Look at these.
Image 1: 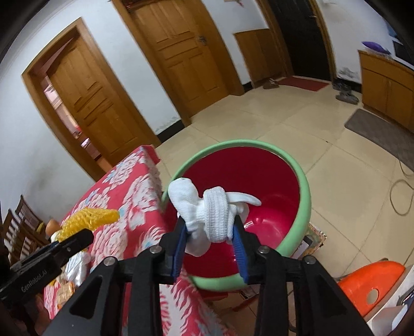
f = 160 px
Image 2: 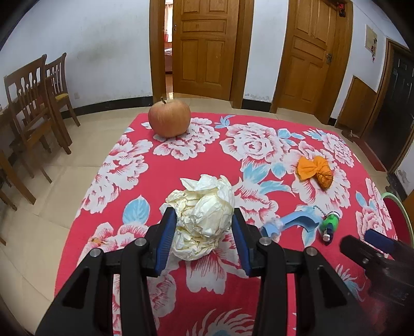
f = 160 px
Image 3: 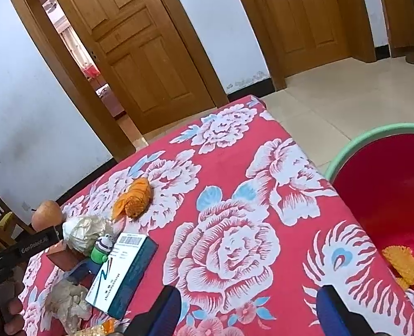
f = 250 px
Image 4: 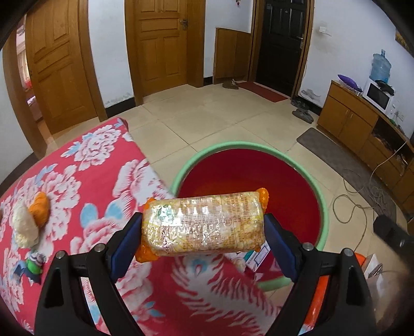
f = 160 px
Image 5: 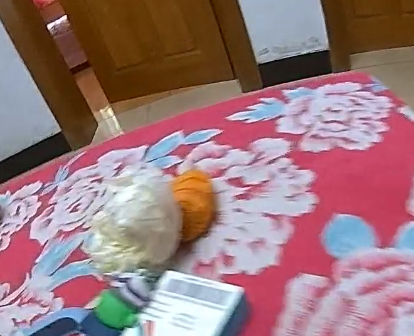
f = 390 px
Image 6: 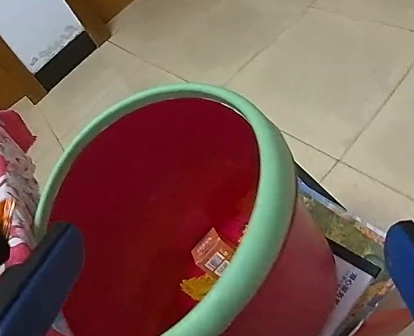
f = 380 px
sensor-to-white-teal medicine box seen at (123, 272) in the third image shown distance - 0.216m
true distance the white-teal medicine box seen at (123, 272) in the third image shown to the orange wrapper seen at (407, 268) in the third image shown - 0.414m
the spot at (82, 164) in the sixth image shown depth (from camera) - 0.363m
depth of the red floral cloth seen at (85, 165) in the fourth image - 0.223m
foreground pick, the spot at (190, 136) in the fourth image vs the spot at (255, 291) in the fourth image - the spot at (255, 291) in the fourth image
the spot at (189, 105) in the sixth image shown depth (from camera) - 0.332m
